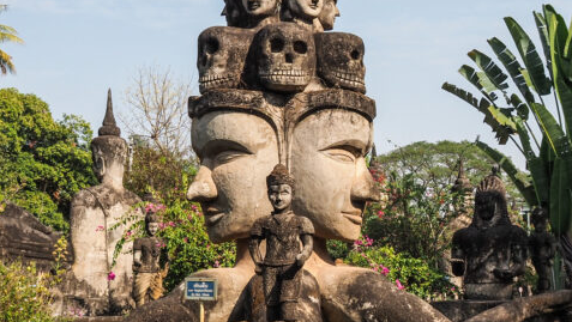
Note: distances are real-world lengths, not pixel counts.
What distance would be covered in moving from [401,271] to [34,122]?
3013cm

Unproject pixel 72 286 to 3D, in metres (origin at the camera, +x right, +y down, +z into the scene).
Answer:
(-3.49, 2.07, 15.39)

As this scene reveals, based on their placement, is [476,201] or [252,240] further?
[476,201]

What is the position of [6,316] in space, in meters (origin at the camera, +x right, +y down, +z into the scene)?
(-2.81, 1.57, 9.48)

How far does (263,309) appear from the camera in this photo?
5.59 metres

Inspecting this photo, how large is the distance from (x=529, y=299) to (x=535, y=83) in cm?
1243

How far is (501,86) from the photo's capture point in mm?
20681

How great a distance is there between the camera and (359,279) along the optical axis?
7.42m

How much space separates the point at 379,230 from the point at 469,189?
2712 millimetres

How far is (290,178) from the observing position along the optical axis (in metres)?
5.93

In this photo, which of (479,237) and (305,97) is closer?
(305,97)

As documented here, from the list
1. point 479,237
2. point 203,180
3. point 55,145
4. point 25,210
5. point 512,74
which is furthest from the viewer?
point 55,145

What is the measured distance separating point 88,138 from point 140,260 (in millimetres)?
26744

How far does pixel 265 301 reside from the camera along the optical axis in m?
5.61

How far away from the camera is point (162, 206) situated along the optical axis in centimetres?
1296

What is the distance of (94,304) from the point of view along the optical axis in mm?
15490

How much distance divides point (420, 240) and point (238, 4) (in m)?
14.9

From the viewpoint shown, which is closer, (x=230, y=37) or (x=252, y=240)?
(x=252, y=240)

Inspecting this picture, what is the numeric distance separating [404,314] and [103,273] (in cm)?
942

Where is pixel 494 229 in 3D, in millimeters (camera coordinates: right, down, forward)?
(3465, 1135, 15198)

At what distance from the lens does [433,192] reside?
79.0 feet

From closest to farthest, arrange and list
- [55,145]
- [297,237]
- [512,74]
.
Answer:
[297,237], [512,74], [55,145]

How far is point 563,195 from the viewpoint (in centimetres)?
1968
